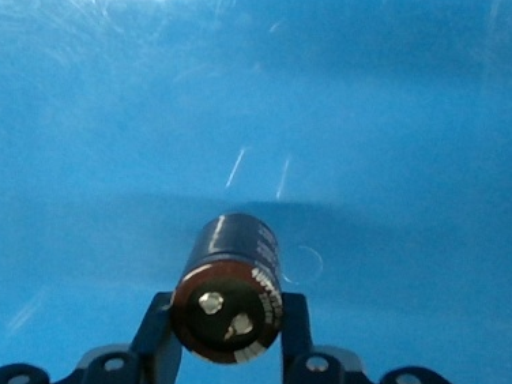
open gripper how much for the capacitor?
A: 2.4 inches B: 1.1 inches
B
